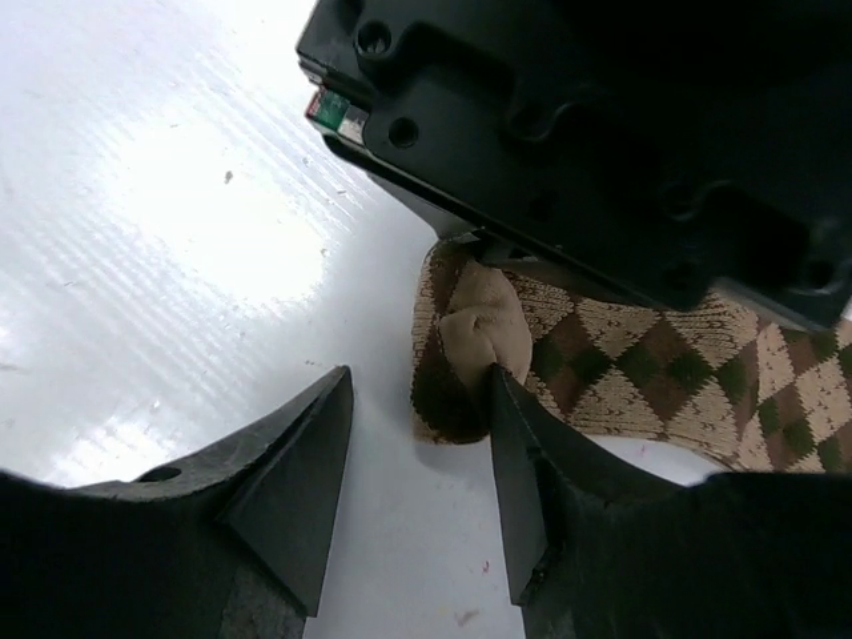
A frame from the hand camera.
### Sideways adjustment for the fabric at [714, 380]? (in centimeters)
right 9.3 centimeters

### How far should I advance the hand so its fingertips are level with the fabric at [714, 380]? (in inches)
0.3 inches

